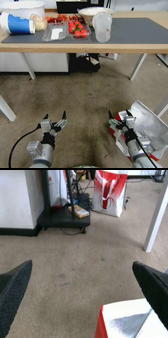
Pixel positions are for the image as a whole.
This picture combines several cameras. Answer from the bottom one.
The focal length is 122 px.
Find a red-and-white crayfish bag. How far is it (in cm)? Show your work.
Position in the image: (109, 191)
Edge pixels: (93, 190), (125, 193)
Apparent size = √((125 - 93)² + (193 - 190)²) = 32 px
True size ≈ 29.0 cm
Distance from the camera = focal length × true size / apparent size = 122 × 29.0 / 32 = 110.6 cm
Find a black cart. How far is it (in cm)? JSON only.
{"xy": [63, 215], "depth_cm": 99.9}
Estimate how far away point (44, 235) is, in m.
0.939
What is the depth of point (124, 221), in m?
1.102
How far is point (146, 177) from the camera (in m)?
2.429
